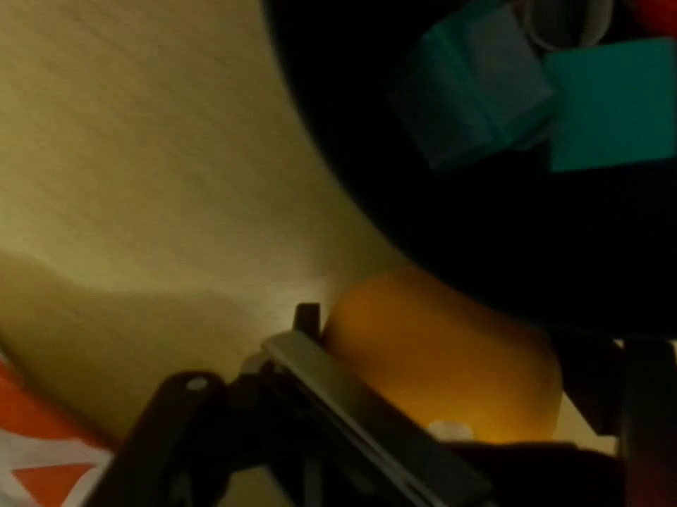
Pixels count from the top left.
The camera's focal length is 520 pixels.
How much further from the camera does the surface at (x=273, y=61) appear to be than the surface at (x=394, y=310)?

37 mm more distance.

How much further from the camera does the surface at (x=297, y=232) appear to be than the surface at (x=423, y=405)?

65 mm more distance.

What depth would a depth sensor at the camera report for the surface at (x=267, y=127)?

Around 173 mm.

Say the depth of the surface at (x=32, y=208).

That's 187 mm.

Could you estimate how far the surface at (x=154, y=88) is from the camera?

Maybe 171 mm.

